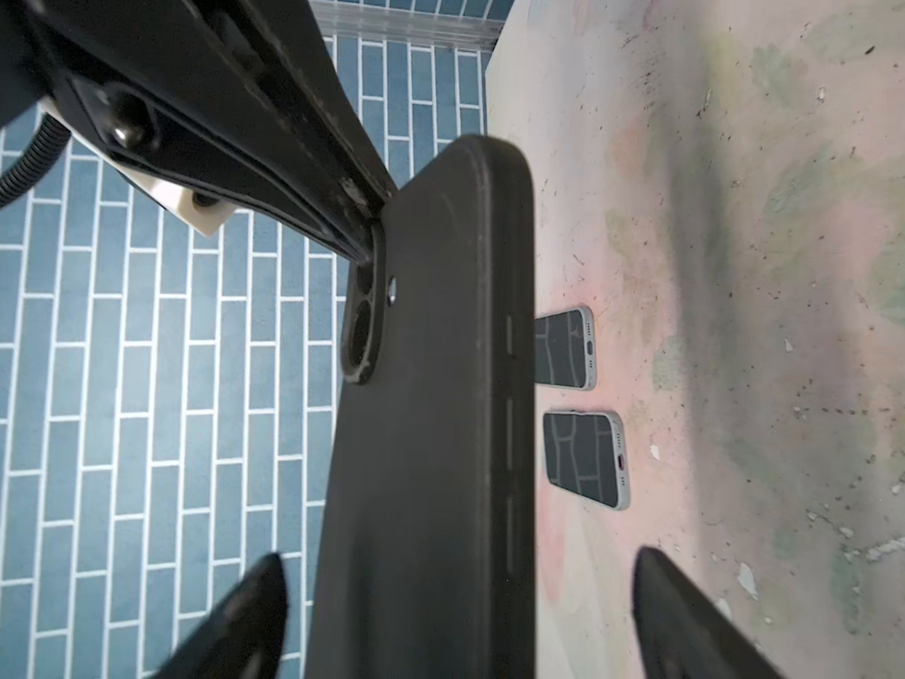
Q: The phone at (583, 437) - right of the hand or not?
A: Yes
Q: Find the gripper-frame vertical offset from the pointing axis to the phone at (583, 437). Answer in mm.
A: 213 mm down
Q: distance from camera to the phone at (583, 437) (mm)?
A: 434 mm
